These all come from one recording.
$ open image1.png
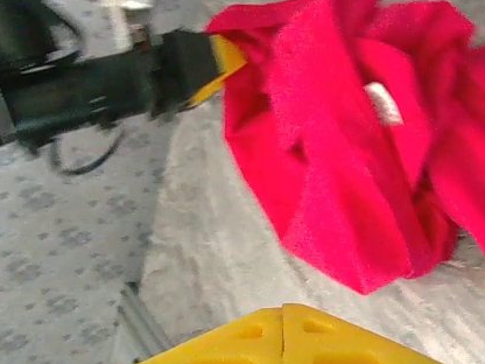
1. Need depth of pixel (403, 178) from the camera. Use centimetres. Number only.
25.0
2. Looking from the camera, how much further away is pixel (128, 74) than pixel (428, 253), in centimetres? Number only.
11.4
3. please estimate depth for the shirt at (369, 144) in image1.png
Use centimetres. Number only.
24.2
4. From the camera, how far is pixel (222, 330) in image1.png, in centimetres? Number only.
8.2
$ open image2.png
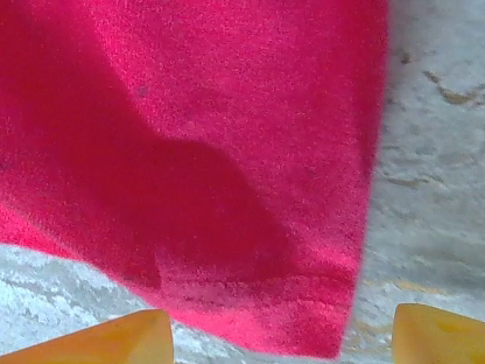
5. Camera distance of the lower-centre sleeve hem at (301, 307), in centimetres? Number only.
11.3
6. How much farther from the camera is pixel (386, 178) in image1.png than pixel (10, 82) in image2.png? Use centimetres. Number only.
13.7
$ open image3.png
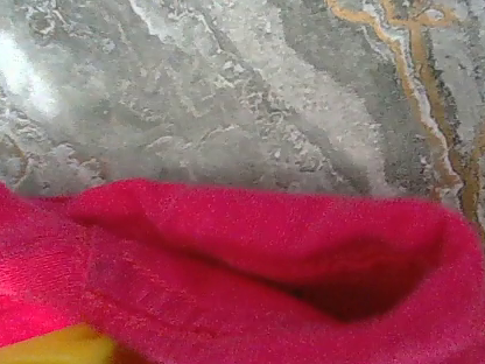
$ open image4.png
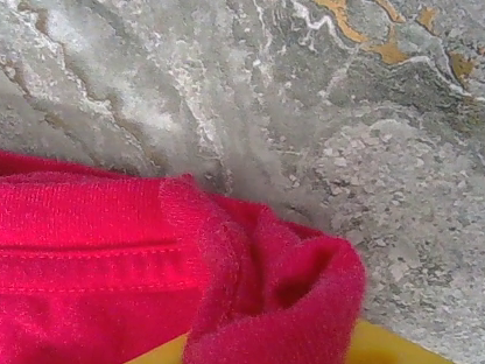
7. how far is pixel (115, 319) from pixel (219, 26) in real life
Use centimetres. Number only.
8.0
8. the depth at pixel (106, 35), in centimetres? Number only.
12.5
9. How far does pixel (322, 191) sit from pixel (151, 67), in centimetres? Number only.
5.6
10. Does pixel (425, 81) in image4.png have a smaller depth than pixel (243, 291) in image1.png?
yes
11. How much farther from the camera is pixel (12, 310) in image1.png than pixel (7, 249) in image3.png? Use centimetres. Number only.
64.3
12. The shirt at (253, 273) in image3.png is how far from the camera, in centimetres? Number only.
8.5
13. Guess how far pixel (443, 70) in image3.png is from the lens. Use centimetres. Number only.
8.0
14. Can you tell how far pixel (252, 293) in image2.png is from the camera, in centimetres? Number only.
11.4
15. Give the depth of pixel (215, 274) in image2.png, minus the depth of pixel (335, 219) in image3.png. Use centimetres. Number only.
3.5
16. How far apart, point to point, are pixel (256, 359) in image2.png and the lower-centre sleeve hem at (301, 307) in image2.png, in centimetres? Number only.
3.0
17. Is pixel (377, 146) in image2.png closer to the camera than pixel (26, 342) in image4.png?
yes
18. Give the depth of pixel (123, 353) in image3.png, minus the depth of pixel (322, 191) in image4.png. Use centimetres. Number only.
-2.9
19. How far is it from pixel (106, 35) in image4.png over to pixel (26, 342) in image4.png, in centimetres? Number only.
8.7
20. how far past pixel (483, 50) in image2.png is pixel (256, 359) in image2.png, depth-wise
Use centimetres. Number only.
5.7
